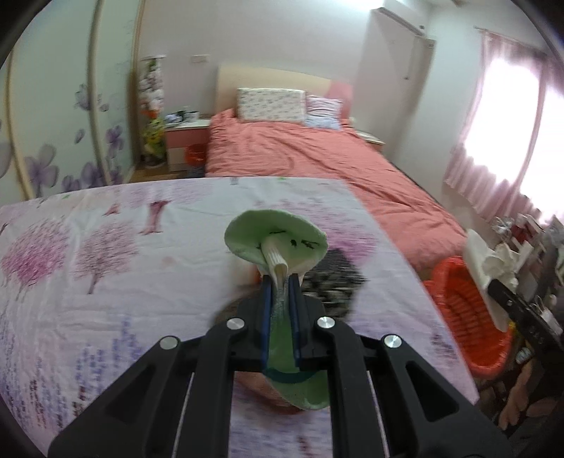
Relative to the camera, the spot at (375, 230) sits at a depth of 0.41 meters.
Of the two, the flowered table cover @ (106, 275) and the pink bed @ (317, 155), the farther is the pink bed.
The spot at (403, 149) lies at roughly 2.73 meters from the camera.
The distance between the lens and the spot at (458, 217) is 1.99 meters.
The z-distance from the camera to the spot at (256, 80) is 1.75 meters.
